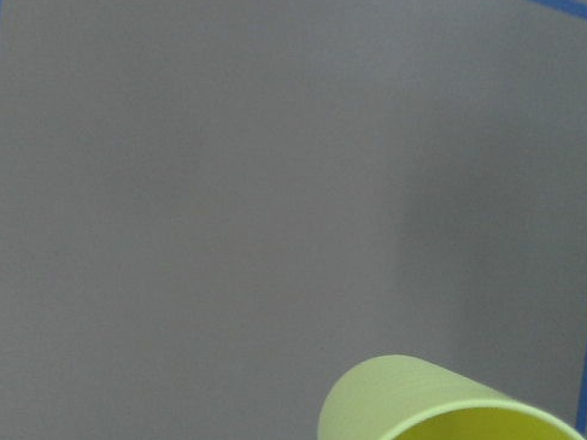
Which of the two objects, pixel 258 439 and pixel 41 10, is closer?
pixel 41 10

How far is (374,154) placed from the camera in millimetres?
337

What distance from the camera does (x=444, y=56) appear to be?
0.35m

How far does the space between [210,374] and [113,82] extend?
164mm

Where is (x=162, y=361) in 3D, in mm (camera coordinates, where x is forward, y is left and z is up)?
(300, 70, -76)

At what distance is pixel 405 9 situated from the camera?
0.34m

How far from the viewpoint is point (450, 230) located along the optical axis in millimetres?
355

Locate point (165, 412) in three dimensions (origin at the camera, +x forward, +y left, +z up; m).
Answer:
(0.301, 0.069, -0.104)

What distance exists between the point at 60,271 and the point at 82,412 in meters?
0.07

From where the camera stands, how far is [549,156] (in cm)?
37.8

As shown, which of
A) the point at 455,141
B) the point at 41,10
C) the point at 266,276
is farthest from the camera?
the point at 455,141

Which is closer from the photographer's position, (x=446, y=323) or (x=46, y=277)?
(x=46, y=277)

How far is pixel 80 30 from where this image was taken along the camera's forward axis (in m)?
0.28

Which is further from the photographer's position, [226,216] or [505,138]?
[505,138]

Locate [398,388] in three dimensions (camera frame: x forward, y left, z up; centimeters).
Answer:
(19.4, -3.6, -5.8)

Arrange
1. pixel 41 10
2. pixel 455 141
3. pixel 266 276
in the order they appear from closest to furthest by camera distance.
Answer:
pixel 41 10 → pixel 266 276 → pixel 455 141

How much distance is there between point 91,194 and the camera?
0.940 ft

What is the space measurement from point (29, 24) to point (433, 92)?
0.752ft

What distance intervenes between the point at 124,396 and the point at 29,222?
102mm

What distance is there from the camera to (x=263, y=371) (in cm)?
31.8

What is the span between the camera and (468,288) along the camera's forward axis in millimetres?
361

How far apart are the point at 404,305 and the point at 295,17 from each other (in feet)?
0.60

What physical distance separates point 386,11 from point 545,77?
12.3 cm
